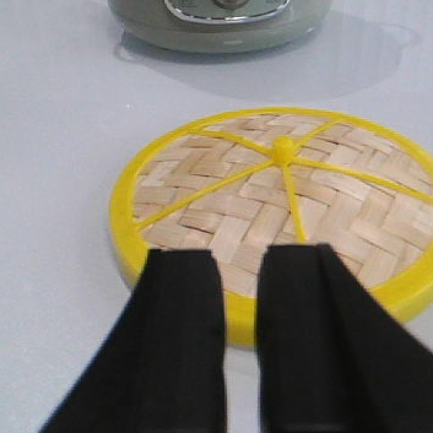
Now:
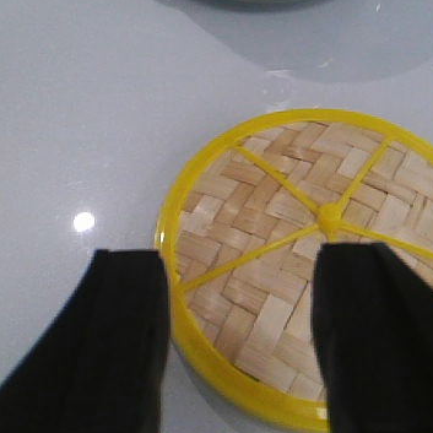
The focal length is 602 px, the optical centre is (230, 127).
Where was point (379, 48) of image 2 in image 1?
[326, 80]
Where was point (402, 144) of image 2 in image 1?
[350, 123]
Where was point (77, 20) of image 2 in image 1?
[48, 74]
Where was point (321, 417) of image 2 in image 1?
hidden
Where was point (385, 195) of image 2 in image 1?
[336, 145]
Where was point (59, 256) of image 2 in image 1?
[12, 226]
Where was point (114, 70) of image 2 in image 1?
[80, 102]
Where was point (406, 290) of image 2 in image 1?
on the gripper
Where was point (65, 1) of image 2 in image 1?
[37, 64]
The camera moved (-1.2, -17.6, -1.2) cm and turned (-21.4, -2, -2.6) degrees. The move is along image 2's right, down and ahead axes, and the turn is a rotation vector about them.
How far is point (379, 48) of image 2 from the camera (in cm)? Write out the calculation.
In image 1: (326, 80)
Lens distortion: small
Without the rotation = (326, 80) rotated by (21.4, 2, 2.6) degrees = (367, -160)
Parallax in y = -160 - 48 = -208 px
Pixels from centre = -160 - 127 = -287 px
Depth = (focal length * move down - pixels from centre * move ahead) / parallax = (602 * (-17.6) - (-287) * (-1.2)) / (-208) = (-10595.2 - 344.4) / (-208) = -10939.6 / (-208) = 52.6 cm
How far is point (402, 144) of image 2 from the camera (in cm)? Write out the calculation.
In image 1: (350, 123)
Lens distortion: small
Without the rotation = (350, 123) rotated by (21.4, 2, 2.6) degrees = (388, -108)
Parallax in y = -108 - 144 = -252 px
Pixels from centre = -108 - 127 = -235 px
Depth = (focal length * move down - pixels from centre * move ahead) / parallax = (602 * (-17.6) - (-235) * (-1.2)) / (-252) = (-10595.2 - 282) / (-252) = -10877.2 / (-252) = 43.2 cm
